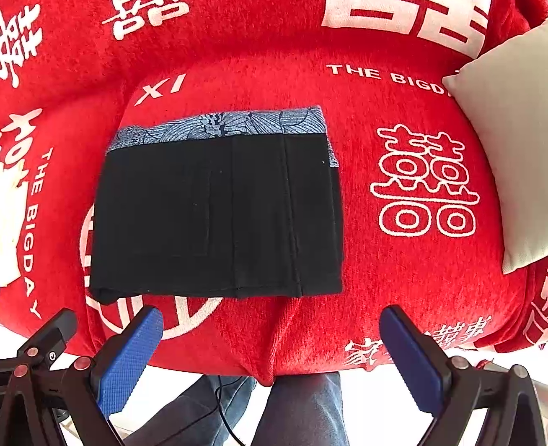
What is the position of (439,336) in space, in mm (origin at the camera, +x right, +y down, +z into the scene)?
(247, 165, 297)

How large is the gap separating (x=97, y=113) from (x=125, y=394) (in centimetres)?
53.3

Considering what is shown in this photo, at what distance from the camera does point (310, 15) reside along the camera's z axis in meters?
0.306

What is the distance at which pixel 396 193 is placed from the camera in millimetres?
309

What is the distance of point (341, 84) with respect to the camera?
0.365 metres

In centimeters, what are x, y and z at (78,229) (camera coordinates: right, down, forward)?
(-32.2, 0.7, 33.8)

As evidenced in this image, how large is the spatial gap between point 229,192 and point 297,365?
0.230 metres

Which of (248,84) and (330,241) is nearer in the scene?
(330,241)

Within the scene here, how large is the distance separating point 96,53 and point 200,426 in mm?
680

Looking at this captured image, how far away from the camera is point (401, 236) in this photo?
0.974 feet

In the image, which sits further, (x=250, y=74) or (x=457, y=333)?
(x=250, y=74)

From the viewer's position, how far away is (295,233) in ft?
0.785

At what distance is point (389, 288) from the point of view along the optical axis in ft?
0.947

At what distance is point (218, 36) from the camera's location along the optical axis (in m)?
0.338

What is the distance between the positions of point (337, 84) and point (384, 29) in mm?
149

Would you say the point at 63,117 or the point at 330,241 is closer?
the point at 330,241

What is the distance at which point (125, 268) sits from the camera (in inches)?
9.35
